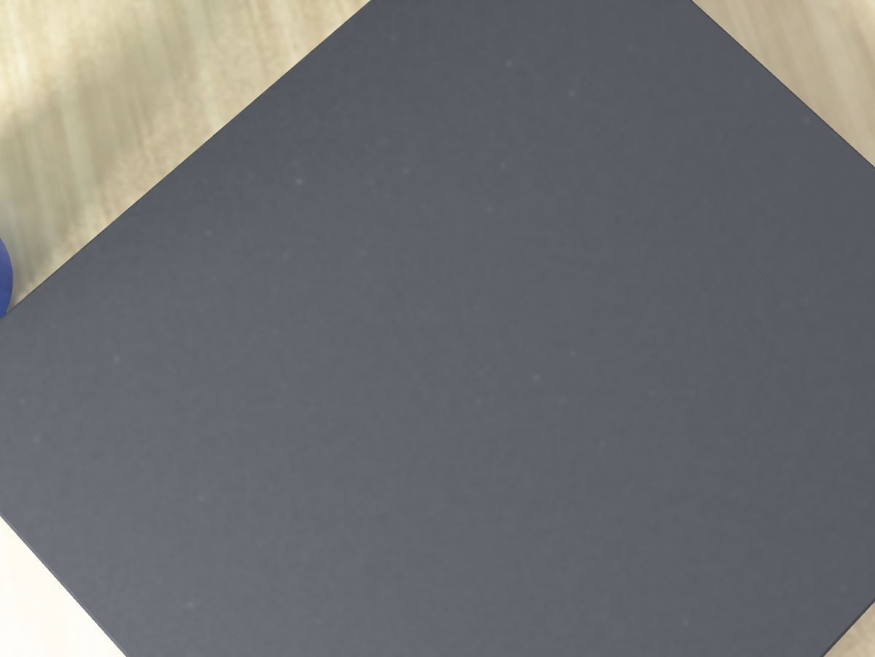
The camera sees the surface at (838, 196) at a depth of 35 cm.
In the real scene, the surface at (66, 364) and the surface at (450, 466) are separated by 9 cm, point to point.
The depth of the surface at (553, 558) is 33 cm.
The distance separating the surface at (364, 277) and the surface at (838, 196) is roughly 12 cm.
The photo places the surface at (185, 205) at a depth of 35 cm.
